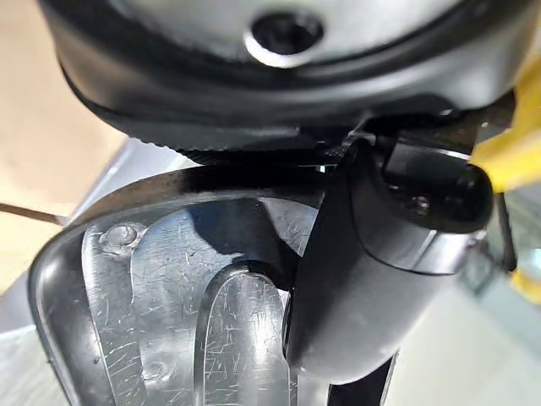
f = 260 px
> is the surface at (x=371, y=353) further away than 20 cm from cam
No
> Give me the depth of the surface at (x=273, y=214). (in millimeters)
116 mm
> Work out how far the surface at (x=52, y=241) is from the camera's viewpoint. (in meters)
0.125 m
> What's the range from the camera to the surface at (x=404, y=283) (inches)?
2.6 in
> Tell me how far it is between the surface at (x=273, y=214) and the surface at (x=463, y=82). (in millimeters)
83 mm
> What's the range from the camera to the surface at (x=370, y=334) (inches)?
3.2 in
